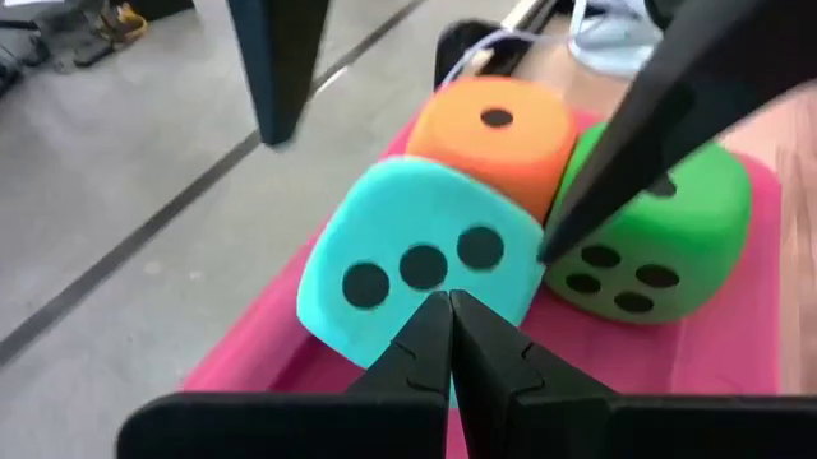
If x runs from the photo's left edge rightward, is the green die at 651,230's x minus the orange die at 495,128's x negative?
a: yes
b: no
b
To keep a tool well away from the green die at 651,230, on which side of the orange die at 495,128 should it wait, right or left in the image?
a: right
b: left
b
